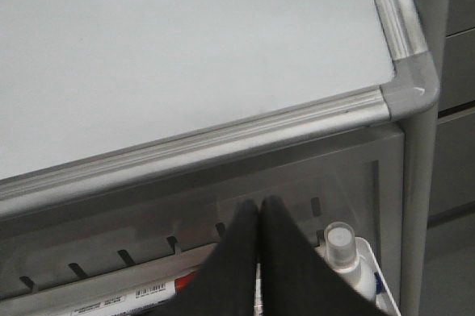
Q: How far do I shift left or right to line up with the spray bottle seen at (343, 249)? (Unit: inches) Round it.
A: Close to 2 in right.
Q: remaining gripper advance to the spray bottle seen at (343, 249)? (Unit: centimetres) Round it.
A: The spray bottle seen at (343, 249) is 10 cm ahead.
